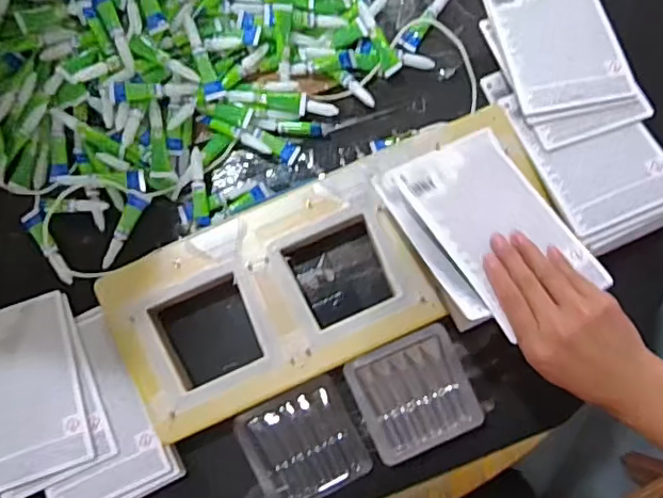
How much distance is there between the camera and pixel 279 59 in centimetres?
62.6

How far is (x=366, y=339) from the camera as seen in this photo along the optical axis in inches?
22.09

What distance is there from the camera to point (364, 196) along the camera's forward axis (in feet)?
1.914

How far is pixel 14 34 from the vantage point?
0.635m

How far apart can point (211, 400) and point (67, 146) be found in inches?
11.51

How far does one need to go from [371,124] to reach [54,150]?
1.040 feet

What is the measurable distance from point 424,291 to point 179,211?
0.258m

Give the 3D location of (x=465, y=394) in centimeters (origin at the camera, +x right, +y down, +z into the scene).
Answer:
(12.7, 13.7, 55.3)

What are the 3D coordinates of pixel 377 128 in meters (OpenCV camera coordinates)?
(0.049, -0.123, 0.631)

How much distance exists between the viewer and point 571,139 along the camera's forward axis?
57.9 cm

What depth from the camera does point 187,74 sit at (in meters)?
0.620

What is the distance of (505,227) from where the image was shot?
485mm

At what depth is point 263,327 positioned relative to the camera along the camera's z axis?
562 millimetres

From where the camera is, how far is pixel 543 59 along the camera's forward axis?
0.609m

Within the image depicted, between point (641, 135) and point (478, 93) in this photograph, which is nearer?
point (641, 135)

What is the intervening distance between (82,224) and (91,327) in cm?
10.4

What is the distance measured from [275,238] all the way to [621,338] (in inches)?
12.39

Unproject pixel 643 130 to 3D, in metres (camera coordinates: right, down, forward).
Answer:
(0.305, -0.115, 0.579)

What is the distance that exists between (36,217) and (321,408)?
33.8 cm
